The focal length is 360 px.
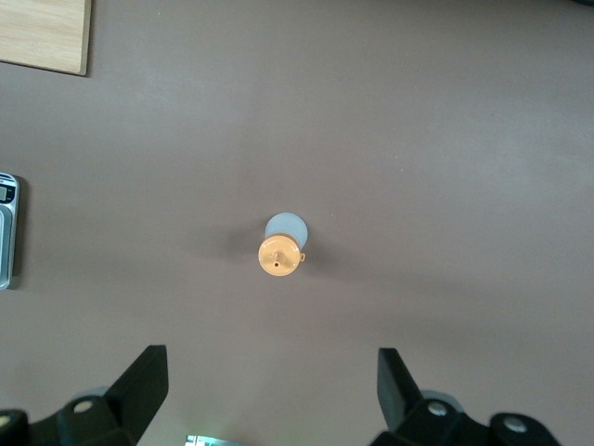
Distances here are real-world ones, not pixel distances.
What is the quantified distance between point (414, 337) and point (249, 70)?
20.99 inches

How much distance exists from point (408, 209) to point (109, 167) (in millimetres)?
507

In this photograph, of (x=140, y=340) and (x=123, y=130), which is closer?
(x=123, y=130)

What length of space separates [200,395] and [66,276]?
1.066 ft

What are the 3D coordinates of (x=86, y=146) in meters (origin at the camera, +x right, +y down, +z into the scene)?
(-0.355, -0.131, 0.595)

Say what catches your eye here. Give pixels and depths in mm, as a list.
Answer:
- grey kitchen scale (5, 233): 591 mm
- sauce bottle (281, 253): 452 mm
- wooden cutting board (42, 32): 551 mm

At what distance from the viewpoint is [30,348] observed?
65.8 centimetres

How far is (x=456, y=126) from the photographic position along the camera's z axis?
0.575 metres

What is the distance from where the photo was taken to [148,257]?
2.046ft

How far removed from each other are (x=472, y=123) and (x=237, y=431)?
691 mm

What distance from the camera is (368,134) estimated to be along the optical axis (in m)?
0.581

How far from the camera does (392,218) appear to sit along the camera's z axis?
1.975ft

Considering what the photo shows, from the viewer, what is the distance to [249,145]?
1.929 ft

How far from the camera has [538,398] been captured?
649mm

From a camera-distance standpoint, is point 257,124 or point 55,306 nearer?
point 257,124

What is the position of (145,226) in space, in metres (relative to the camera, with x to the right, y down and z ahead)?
(-0.265, 0.002, 0.615)

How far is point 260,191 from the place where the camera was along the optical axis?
600 mm
